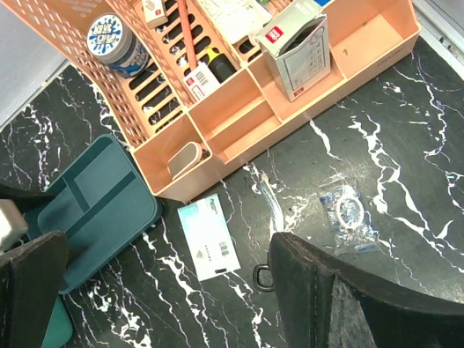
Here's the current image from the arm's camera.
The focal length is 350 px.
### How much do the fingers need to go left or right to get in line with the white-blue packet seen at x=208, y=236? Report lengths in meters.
0.040 to the right

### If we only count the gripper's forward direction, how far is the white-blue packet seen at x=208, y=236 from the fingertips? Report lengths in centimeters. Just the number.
16.9

